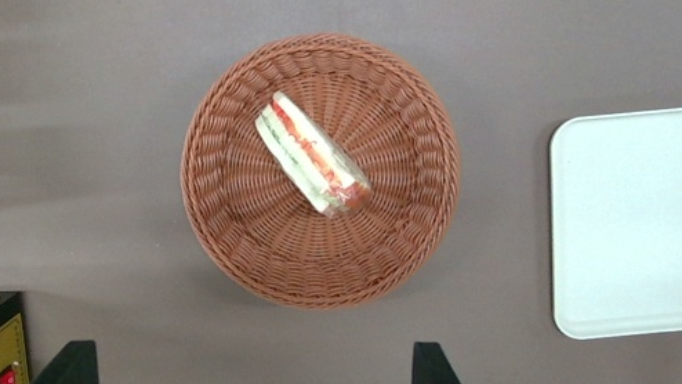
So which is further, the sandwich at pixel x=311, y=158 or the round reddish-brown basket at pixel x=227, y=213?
the round reddish-brown basket

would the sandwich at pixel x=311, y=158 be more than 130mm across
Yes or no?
no

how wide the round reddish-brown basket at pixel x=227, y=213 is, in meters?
roughly 0.292m

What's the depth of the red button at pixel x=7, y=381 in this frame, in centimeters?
roughly 60.4cm

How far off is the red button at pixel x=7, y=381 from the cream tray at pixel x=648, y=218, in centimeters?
roughly 76.0cm

